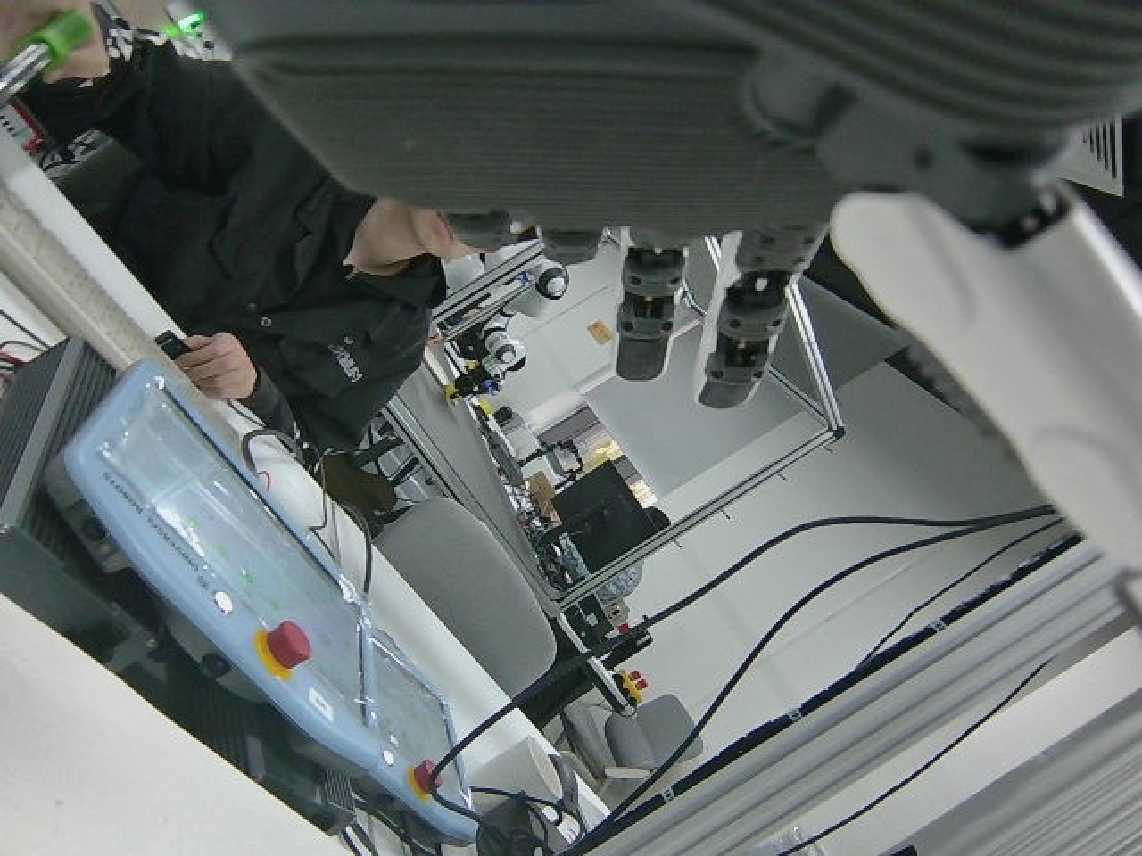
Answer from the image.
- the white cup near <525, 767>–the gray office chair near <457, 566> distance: 439 mm
